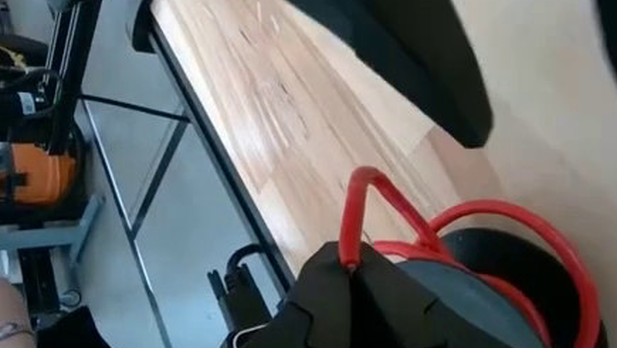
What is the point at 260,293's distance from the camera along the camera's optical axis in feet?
0.80

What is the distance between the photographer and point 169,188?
205.5cm

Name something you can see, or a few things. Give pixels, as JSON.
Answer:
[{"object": "red cord", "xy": [348, 235]}]

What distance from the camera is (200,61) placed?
328 millimetres

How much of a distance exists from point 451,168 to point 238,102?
0.512 feet

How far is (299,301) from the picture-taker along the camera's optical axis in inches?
2.92

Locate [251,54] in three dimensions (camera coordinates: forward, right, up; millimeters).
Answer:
(281, -34, 72)

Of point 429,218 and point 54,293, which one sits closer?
point 429,218

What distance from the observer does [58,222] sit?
2931 millimetres

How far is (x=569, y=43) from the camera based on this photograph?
5.85 inches

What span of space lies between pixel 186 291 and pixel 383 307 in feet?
6.57

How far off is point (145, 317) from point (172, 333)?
11.59 inches

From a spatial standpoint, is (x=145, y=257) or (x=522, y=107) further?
(x=145, y=257)

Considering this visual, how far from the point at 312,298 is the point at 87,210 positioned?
3104 millimetres

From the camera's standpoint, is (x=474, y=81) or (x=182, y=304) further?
(x=182, y=304)

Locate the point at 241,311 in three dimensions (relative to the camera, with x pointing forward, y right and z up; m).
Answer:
(0.227, -0.033, -0.068)

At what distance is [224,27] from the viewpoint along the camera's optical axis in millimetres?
303

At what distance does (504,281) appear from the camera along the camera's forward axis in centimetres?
15.4
